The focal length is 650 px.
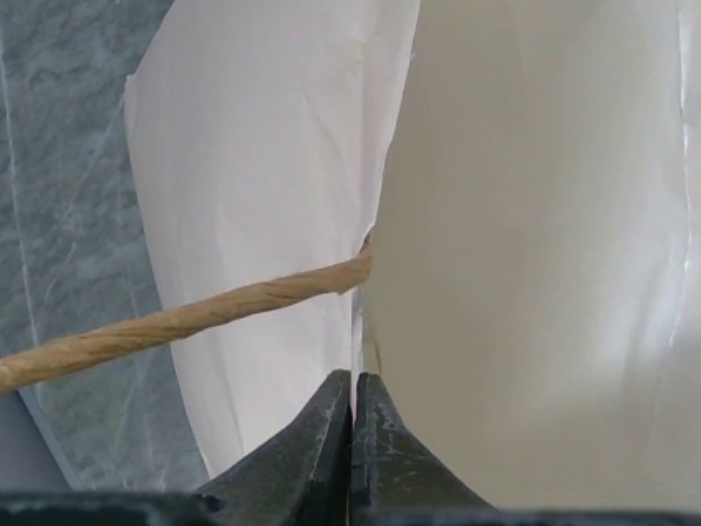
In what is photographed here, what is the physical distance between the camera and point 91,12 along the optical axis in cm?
44.8

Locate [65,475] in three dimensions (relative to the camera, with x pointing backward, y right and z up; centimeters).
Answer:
(-46.1, -20.3, -15.2)

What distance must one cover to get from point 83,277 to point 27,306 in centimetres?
4.6

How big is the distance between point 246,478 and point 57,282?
41.7 centimetres

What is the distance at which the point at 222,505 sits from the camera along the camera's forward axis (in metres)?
0.07

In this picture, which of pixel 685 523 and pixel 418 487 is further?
pixel 418 487

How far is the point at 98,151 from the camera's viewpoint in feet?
1.48

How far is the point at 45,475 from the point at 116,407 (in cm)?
8.2

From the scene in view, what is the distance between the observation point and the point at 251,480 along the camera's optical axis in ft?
0.28

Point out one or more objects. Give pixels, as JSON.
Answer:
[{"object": "paper bag", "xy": [602, 238]}]

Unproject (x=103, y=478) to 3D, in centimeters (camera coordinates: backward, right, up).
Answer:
(-45.6, -17.4, -15.2)

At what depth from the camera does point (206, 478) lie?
1.466 feet

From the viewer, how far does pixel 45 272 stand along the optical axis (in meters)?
0.46

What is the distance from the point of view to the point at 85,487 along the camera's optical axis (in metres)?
0.46

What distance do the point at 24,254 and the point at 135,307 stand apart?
0.09m

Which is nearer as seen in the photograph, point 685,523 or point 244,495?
point 685,523

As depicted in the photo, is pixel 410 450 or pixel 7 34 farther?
pixel 7 34

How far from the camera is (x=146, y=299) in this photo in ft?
1.47
